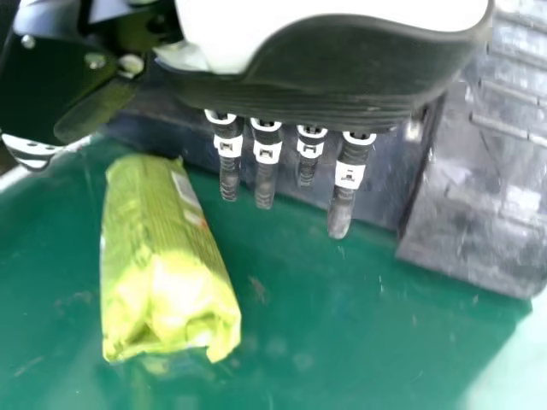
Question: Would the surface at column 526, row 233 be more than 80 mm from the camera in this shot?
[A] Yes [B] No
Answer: A

